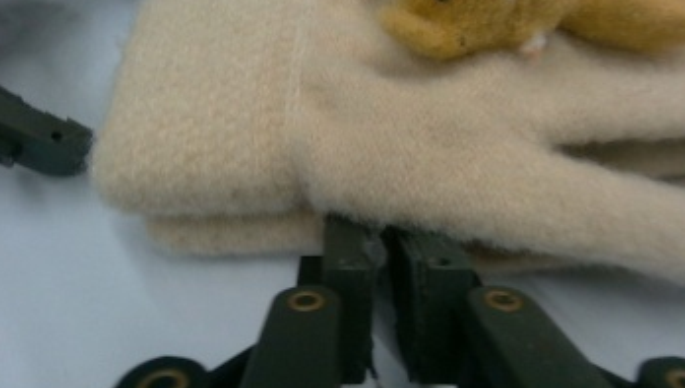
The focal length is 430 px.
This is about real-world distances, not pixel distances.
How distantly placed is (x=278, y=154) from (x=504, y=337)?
0.222 feet

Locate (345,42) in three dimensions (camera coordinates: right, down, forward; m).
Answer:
(0.001, -0.034, 0.098)

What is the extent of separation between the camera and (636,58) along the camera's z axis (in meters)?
0.12

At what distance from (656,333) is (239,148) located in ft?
0.37

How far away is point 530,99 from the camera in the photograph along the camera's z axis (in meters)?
0.11

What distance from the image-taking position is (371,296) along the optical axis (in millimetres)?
75

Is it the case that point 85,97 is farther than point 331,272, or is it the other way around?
point 85,97

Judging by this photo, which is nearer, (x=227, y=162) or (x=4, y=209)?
(x=227, y=162)

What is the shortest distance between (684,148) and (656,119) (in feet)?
0.05

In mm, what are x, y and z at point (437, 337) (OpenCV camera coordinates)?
(17, 25, 74)

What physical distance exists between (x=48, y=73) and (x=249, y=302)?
5.08 inches

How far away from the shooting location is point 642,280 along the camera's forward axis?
4.43 inches

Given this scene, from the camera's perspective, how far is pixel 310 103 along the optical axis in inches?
3.57

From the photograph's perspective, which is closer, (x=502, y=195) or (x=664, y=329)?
(x=502, y=195)

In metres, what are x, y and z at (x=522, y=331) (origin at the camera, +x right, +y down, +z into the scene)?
(0.026, 0.020, 0.062)

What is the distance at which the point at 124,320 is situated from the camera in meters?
0.12

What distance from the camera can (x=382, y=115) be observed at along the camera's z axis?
86mm

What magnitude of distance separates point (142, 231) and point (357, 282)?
0.275 ft

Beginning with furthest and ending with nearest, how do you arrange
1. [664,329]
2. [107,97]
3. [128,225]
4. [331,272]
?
[107,97]
[128,225]
[664,329]
[331,272]

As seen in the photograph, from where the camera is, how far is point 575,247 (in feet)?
0.25

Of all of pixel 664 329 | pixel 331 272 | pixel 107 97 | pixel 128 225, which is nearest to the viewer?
pixel 331 272

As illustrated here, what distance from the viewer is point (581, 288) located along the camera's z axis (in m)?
0.11

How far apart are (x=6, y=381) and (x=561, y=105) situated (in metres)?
0.16
